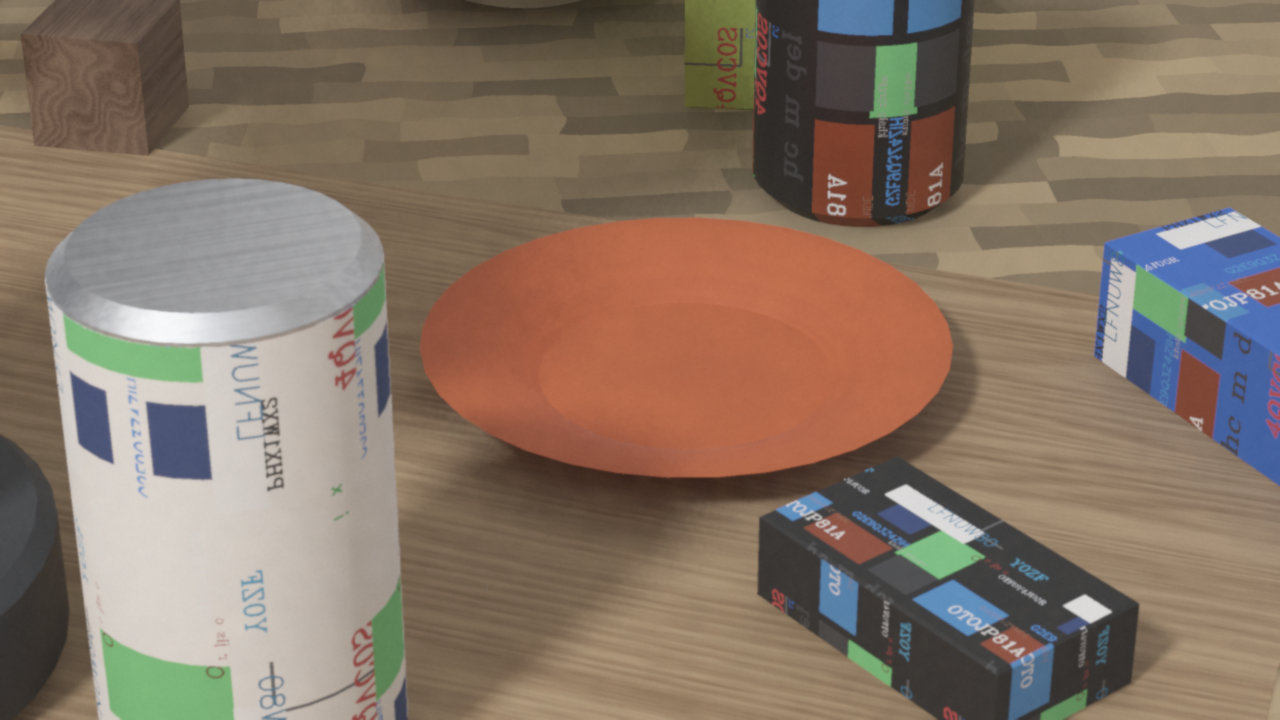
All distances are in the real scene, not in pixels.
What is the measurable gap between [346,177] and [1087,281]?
229 millimetres

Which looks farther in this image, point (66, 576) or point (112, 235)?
point (66, 576)

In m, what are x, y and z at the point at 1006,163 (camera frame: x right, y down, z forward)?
(0.114, -0.061, 0.854)

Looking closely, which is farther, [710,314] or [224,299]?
[710,314]

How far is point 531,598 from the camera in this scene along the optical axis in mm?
647

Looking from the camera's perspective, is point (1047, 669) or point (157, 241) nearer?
point (157, 241)

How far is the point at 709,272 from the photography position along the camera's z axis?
77.0cm

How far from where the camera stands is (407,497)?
0.686 metres

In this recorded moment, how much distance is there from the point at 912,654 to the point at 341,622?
0.130 meters

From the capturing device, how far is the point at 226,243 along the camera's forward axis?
0.539m

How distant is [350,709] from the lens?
0.567 m

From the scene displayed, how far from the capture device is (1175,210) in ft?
2.709

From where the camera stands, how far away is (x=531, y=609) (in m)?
0.643

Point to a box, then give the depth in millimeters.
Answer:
[945,599], 606 millimeters

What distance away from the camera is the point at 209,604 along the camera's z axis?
54.2cm

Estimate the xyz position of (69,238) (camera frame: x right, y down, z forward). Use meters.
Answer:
(-0.112, -0.024, 0.541)

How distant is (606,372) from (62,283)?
22.8cm

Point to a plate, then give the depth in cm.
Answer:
[686,347], 74.4 cm

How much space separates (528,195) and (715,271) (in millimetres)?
89
